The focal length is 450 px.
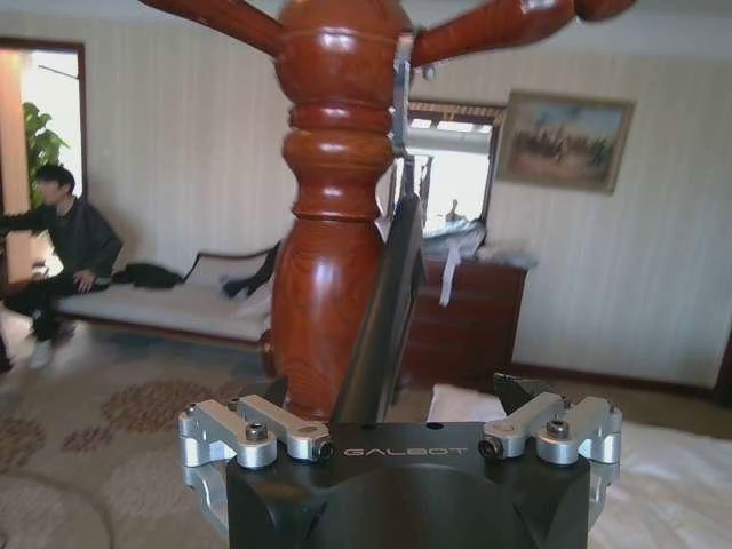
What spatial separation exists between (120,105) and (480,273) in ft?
9.704

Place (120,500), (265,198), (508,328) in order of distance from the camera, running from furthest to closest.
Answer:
(265,198) → (508,328) → (120,500)

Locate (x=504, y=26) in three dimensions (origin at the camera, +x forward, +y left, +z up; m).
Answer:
(0.234, -0.071, 0.133)

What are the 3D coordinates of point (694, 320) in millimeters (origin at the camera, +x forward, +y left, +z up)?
(3214, -2342, -287)

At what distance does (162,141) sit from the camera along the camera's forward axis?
342.1 cm

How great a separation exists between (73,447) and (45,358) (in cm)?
114.6

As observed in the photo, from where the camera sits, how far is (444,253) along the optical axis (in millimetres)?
2850

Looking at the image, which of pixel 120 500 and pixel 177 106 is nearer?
pixel 120 500

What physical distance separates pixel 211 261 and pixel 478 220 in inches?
79.87

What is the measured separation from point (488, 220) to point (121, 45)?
3009mm

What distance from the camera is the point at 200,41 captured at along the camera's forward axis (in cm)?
324.8

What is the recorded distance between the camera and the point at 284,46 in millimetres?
253

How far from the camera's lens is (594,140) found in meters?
3.065

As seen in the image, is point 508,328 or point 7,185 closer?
point 508,328

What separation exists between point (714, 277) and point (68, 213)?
4.407 meters

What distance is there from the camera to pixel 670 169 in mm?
3052

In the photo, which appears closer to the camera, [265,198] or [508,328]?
[508,328]

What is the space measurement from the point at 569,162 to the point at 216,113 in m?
2.563

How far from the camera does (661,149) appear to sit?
3.033 meters

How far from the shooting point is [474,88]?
10.162ft

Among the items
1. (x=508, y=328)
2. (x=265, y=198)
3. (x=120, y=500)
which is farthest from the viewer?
(x=265, y=198)

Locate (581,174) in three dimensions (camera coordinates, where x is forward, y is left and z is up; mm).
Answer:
(3117, -1479, 740)

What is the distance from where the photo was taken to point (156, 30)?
3271 mm
